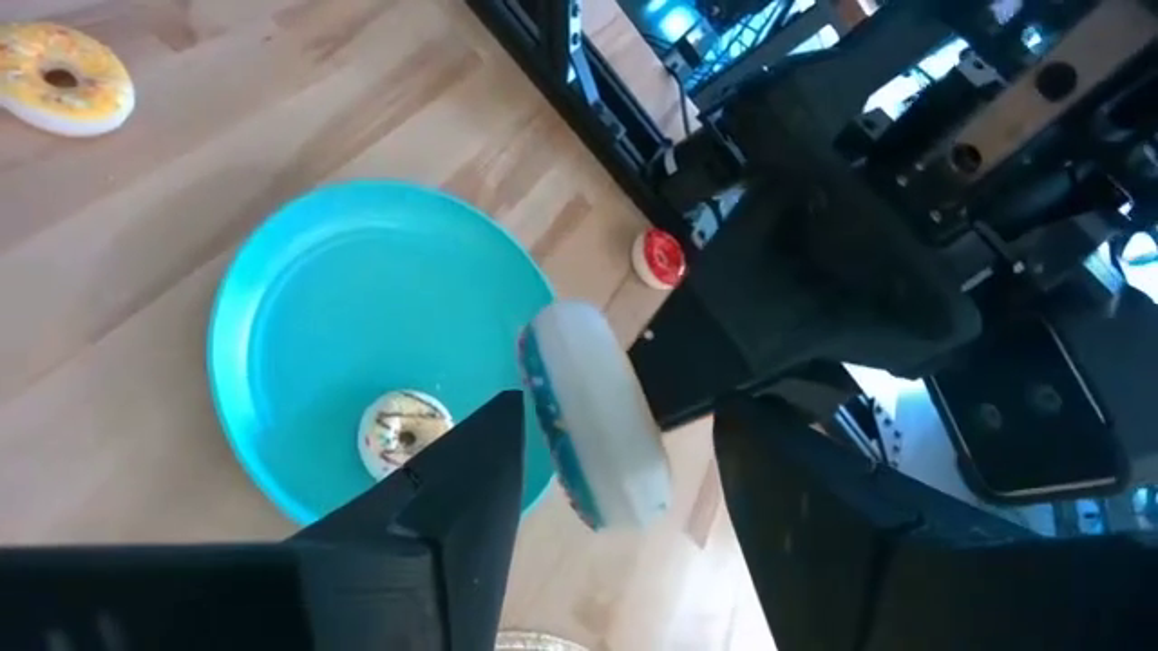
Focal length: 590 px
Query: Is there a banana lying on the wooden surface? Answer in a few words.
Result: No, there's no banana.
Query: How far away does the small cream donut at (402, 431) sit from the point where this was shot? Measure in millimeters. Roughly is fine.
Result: Approx. 285 mm.
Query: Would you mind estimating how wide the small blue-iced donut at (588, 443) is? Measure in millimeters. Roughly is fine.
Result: Approx. 20 mm.
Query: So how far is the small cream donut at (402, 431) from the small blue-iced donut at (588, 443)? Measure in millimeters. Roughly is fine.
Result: Approx. 200 mm.
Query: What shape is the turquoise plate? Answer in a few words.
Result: Round, like a circle
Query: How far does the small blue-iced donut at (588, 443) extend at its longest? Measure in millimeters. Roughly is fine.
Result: Approx. 46 mm.
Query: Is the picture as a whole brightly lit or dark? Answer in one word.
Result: Bright
